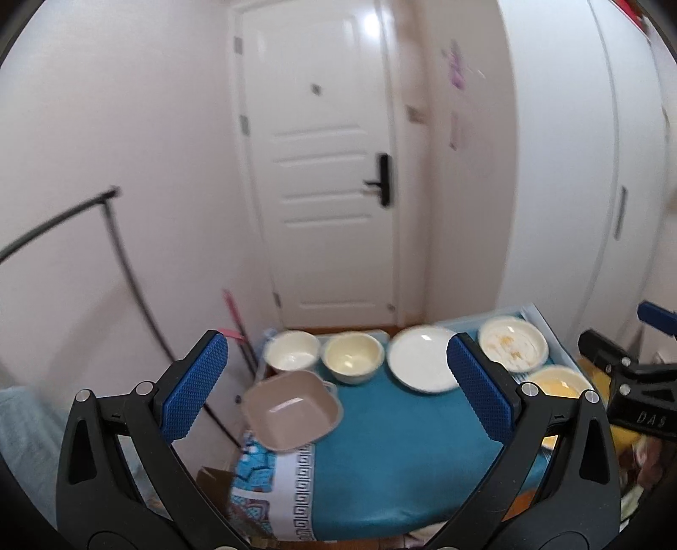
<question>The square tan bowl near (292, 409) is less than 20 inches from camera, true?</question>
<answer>Yes.</answer>
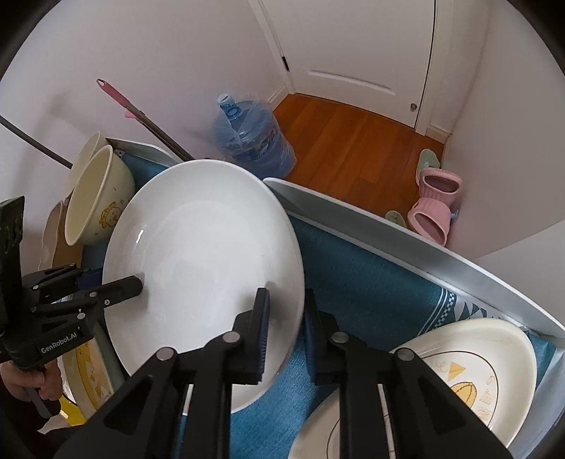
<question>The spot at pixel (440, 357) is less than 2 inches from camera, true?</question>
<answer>No.</answer>
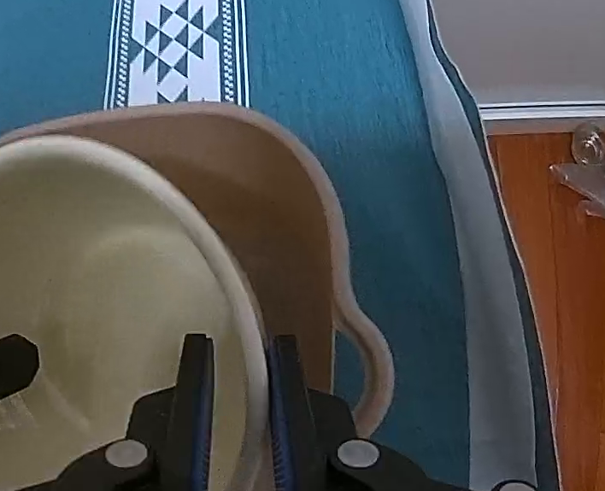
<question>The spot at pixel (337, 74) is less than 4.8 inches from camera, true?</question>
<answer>No.</answer>
